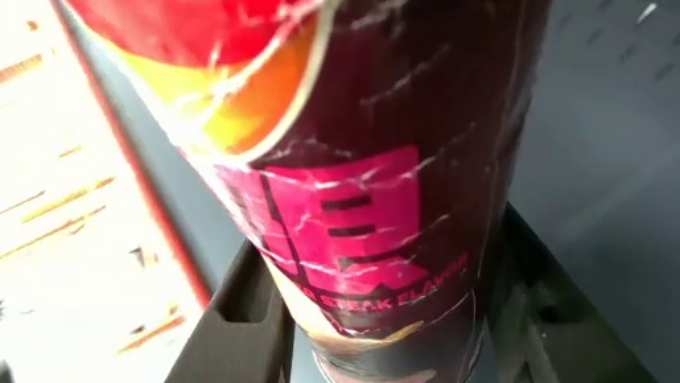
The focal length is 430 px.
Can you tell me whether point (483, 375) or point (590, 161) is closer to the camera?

Point (483, 375)

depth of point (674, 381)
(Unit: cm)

19.1 cm

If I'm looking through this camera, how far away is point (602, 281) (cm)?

22.1 cm

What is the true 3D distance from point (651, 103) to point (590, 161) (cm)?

5.7 cm

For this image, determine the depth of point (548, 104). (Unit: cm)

29.2 cm

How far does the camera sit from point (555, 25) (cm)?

29.7 cm

